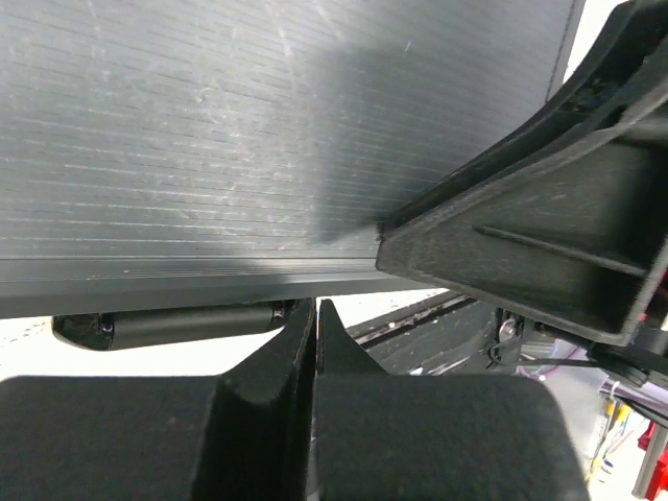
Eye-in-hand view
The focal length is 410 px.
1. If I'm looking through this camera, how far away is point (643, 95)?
10.4cm
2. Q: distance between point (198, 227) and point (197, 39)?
5.4cm
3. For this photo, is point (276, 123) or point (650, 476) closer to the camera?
point (276, 123)
